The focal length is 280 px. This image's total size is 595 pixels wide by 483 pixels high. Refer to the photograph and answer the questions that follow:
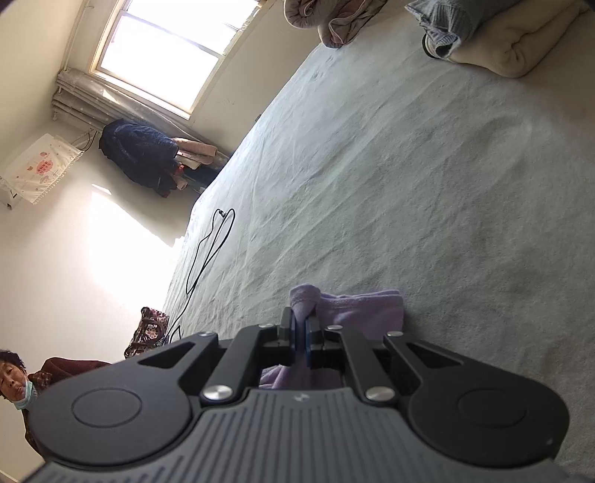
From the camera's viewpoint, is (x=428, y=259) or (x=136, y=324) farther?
(x=136, y=324)

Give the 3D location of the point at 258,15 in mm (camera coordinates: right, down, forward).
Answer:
(-337, -1896, 1662)

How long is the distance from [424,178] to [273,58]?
232.5 cm

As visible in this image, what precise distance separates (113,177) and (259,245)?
2500 mm

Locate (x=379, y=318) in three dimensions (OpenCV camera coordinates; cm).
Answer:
(4.6, 4.1, 15.1)

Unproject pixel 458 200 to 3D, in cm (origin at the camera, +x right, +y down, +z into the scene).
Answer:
(12.3, -3.6, 18.8)

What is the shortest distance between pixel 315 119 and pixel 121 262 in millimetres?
1975

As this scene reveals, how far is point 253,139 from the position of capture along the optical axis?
120.0cm

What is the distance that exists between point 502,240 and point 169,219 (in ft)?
8.716

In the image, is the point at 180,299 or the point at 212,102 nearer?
the point at 180,299

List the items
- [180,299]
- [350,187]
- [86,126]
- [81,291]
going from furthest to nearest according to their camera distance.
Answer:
[86,126], [81,291], [180,299], [350,187]

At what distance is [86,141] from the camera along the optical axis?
201.8cm

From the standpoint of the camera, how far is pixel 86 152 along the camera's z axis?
6.703ft

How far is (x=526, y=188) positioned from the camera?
0.450ft

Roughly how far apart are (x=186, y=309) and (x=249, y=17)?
2322mm

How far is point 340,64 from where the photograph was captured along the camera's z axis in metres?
0.613

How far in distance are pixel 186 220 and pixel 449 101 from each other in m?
2.628

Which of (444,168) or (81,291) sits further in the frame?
(81,291)

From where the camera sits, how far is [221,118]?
7.667 ft

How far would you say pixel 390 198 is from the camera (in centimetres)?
26.0

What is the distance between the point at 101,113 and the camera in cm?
200.1

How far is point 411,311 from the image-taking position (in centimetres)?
18.6

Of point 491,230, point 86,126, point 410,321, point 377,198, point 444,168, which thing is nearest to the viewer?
point 491,230
